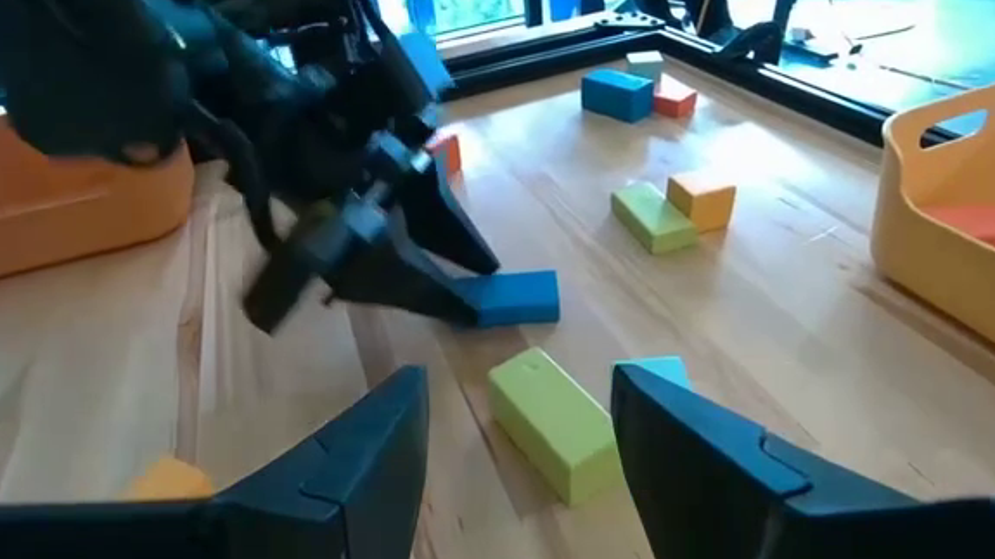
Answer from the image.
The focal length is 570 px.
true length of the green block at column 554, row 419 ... 7 cm.
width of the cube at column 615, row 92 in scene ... 4 cm.
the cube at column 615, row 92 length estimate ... 7 cm.
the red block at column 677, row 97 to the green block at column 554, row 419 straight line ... 37 cm.
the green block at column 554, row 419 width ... 4 cm.
